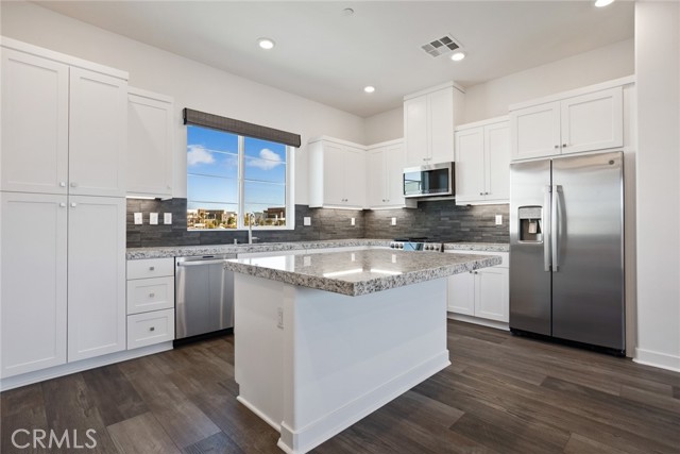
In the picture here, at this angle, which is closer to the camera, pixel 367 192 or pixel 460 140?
pixel 460 140

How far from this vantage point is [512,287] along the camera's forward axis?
3.46 m

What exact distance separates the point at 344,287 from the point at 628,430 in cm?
187

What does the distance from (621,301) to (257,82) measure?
14.7ft

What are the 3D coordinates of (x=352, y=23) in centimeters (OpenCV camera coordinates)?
(11, -185, 305)

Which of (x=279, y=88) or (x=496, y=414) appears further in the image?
(x=279, y=88)

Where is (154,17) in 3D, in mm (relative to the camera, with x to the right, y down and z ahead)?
(-1626, -1836, 2945)

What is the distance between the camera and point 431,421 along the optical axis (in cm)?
190

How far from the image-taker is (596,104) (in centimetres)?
306

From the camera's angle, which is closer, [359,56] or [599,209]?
[599,209]

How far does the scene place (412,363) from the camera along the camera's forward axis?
2324mm

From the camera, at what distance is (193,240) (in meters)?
3.74

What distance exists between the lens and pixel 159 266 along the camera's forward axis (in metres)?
2.99

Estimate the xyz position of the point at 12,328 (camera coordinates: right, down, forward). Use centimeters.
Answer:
(-222, 68, 228)

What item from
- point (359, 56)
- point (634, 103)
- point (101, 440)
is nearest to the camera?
point (101, 440)

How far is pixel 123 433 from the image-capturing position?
179 centimetres

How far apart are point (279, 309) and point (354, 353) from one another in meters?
0.52

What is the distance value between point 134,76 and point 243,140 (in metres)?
1.31

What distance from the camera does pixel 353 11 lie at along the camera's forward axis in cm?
286

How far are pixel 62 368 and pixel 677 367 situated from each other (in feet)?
15.4

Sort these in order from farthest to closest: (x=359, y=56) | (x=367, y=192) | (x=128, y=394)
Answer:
(x=367, y=192), (x=359, y=56), (x=128, y=394)

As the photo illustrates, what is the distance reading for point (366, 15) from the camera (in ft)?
9.61

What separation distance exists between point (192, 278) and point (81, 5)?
2.48 m
